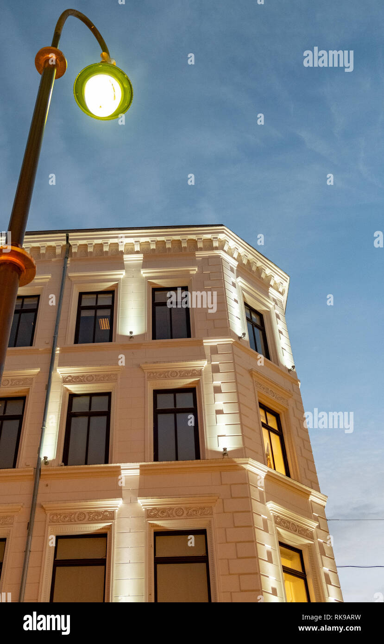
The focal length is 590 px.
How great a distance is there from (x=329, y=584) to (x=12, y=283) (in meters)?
12.1

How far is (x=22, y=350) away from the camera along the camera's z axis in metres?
16.9

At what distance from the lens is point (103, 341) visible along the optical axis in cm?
1753

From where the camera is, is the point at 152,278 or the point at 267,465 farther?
the point at 152,278

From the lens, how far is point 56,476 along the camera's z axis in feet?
46.5

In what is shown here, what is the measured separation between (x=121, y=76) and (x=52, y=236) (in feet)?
42.2

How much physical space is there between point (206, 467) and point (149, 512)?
1676 millimetres

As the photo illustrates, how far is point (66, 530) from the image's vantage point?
13383 millimetres

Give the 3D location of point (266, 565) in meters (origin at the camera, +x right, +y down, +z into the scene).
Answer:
(1.61, 5.27, 12.88)

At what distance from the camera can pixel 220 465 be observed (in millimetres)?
14055

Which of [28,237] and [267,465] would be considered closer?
[267,465]

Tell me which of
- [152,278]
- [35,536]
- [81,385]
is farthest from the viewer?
[152,278]

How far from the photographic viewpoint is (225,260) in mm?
19625

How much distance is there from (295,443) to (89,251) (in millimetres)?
9143

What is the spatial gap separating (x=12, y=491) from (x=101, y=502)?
2183mm

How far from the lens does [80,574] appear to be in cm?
1294

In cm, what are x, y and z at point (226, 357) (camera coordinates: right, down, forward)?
(96, 99, 1642)

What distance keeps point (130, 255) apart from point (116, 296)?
1.69m

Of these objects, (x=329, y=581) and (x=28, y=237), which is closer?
(x=329, y=581)

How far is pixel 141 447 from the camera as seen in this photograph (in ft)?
48.0

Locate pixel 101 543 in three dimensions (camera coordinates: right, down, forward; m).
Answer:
(-2.04, 4.99, 13.40)

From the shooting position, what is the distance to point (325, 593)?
1377 centimetres

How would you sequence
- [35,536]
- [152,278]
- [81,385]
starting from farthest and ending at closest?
[152,278]
[81,385]
[35,536]
